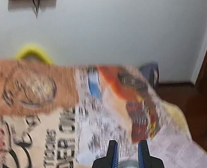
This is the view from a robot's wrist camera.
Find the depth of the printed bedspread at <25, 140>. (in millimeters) 314 mm
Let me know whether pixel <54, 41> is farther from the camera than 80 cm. yes
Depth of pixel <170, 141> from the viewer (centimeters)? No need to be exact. 38 cm
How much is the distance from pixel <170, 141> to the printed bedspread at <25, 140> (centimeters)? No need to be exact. 36 cm
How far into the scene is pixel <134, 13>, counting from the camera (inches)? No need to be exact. 55 in
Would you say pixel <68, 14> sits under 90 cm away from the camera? no
